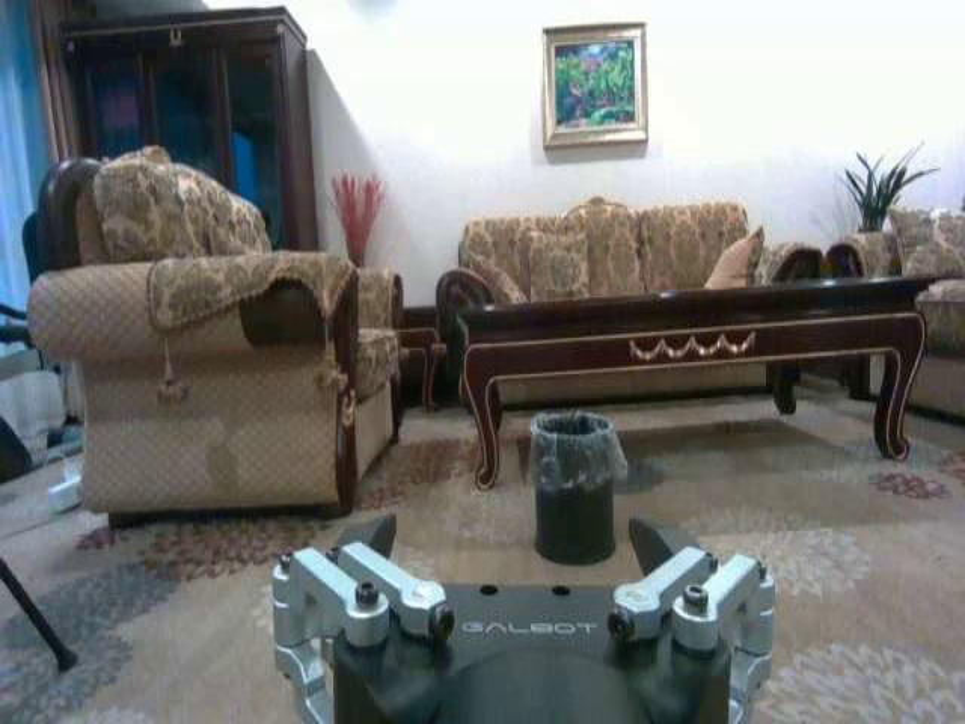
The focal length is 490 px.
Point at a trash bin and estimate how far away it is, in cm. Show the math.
Pixel: (578, 460)
Edges: (536, 487), (612, 487)
Size in the image = 612 - 536 = 76 px
Actual size ≈ 20.0 cm
Distance from the camera = focal length × actual size / size in the image = 490 × 20.0 / 76 = 128.9 cm
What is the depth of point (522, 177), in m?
3.726
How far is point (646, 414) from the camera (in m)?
2.650
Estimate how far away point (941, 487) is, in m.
1.519
